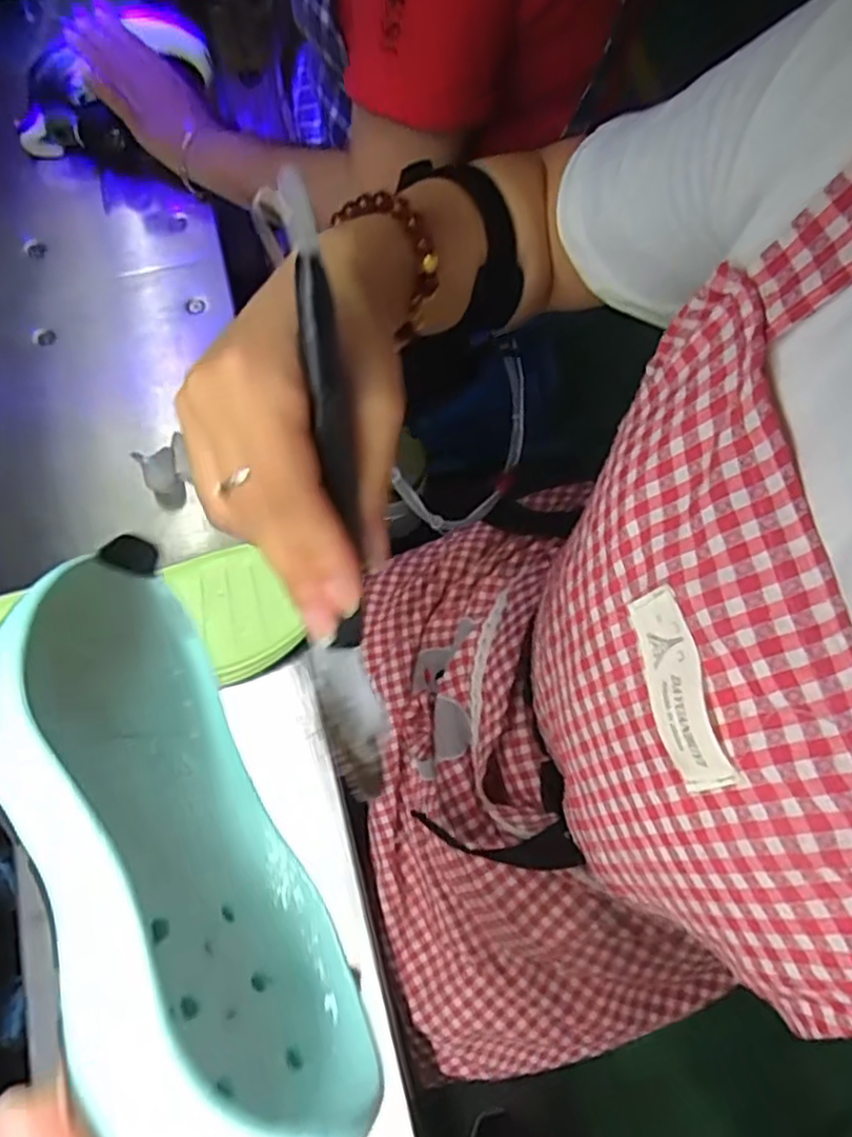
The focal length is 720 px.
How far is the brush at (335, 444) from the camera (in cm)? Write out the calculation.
Opposite edges: (295, 175), (359, 797)
Real span parallel to the image plane ≈ 19.8 cm
Span in the image = √((359 − 295)² + (797 − 175)²) = 625 px
Distance from the camera = focal length × real span / span in the image = 720 × 19.8 / 625 = 22.8 cm
